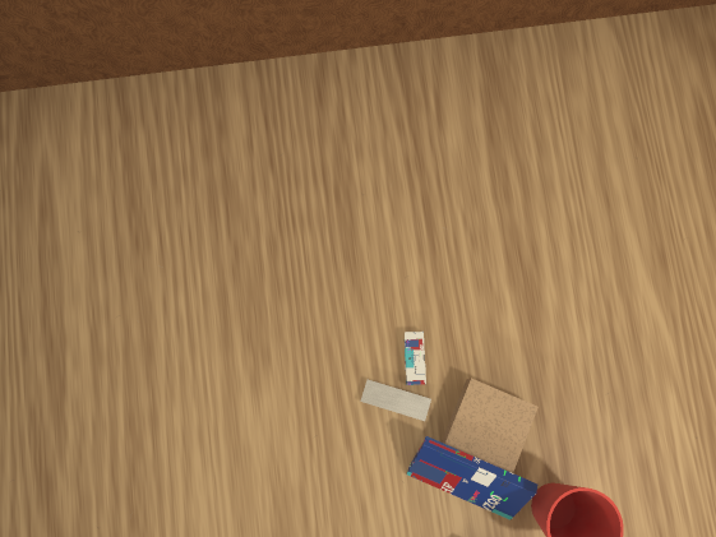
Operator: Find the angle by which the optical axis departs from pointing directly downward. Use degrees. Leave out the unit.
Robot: 13
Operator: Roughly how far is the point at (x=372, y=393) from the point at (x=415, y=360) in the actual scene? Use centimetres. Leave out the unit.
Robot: 6.7
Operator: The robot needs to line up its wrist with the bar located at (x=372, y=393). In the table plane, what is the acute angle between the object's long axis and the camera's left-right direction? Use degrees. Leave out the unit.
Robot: 18
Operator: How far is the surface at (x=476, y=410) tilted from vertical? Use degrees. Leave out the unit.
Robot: 90
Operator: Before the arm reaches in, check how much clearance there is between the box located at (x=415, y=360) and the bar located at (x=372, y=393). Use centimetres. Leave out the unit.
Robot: 0.7
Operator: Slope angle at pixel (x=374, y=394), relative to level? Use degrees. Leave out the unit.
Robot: 0
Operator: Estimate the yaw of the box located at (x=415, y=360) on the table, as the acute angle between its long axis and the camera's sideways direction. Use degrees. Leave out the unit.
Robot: 88
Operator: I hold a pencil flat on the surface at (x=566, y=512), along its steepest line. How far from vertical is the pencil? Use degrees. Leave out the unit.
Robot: 89
